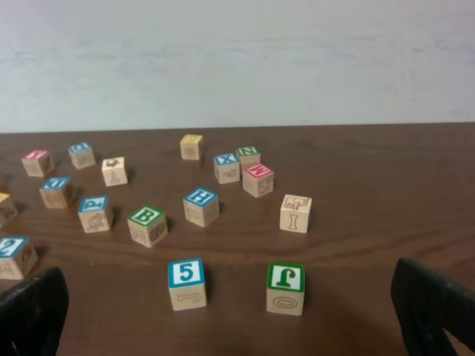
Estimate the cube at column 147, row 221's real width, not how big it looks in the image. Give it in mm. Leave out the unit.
44

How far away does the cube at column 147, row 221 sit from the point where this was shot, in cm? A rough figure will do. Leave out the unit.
34

